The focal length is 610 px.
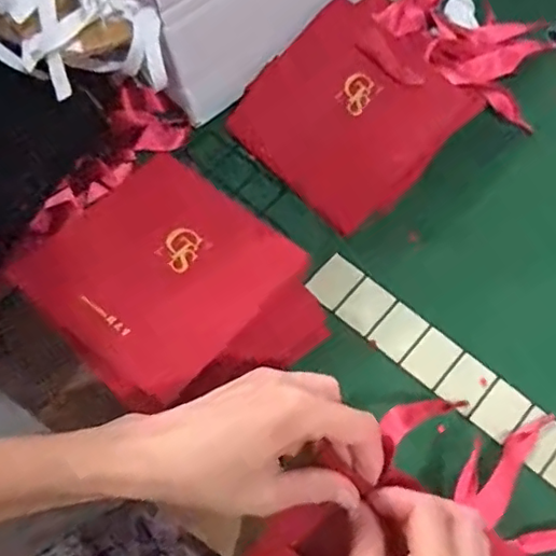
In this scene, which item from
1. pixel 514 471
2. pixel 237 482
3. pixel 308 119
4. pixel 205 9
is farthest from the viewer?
pixel 308 119

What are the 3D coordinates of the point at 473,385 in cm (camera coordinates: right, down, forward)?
(14.0, 7.7, 41.9)

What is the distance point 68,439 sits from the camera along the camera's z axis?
32.2 centimetres

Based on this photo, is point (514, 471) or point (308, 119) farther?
point (308, 119)

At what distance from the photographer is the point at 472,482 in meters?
0.358

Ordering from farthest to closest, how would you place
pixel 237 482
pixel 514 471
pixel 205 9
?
1. pixel 205 9
2. pixel 514 471
3. pixel 237 482

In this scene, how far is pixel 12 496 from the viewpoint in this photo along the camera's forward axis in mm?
308

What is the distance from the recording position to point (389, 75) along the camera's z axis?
48.6cm

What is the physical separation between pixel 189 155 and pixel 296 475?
28.3 centimetres

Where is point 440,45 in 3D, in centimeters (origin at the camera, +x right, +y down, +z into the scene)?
(12.9, -18.0, 48.9)

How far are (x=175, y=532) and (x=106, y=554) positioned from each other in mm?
54

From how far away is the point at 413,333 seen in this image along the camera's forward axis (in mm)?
439

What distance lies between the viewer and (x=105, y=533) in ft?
1.676

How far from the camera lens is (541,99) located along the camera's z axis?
513mm

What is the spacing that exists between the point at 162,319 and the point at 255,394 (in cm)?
14.7

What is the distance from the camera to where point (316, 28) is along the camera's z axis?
516mm

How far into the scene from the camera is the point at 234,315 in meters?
0.419

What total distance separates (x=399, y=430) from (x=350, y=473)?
0.043 meters

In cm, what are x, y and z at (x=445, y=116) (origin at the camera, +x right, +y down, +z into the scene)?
(13.2, -12.4, 47.9)

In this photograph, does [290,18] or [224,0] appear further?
[290,18]

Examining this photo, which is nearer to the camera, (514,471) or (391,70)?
(514,471)

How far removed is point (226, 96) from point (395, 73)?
0.134 meters

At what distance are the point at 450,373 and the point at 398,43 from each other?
25.9cm
